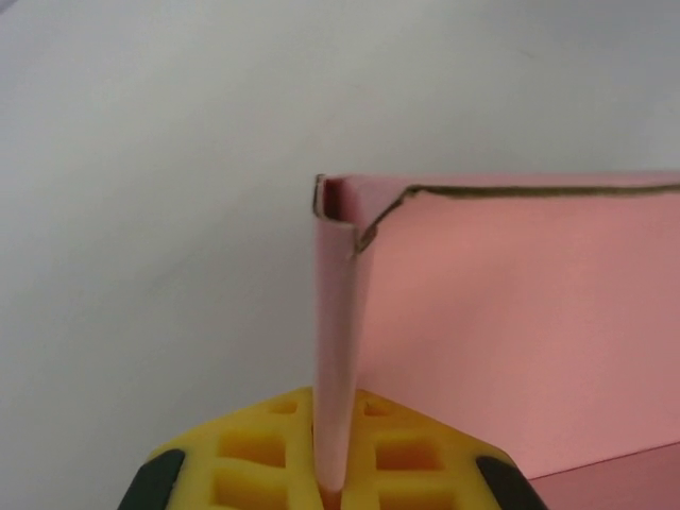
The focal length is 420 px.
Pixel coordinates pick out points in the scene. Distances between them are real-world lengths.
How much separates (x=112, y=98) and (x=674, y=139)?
32.6 cm

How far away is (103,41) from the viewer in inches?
11.48

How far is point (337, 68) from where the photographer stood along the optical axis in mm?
249

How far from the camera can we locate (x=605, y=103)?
213mm

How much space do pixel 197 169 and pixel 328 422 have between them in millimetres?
208

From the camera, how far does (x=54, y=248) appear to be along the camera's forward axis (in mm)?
249

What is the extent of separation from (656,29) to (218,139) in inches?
9.74

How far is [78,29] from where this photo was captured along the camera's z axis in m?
0.30

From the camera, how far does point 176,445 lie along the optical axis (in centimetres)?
6.7

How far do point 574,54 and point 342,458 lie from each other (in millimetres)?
249

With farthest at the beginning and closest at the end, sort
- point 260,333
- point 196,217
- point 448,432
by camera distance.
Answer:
point 196,217
point 260,333
point 448,432

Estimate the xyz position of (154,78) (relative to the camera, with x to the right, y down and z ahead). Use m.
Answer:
(-0.120, -0.117, 0.273)

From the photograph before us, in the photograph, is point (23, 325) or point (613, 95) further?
point (23, 325)

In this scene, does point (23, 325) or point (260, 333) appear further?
point (23, 325)

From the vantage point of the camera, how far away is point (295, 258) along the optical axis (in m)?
0.22

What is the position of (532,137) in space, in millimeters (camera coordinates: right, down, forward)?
(102, -61, 215)

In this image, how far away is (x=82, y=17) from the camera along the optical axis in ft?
0.99
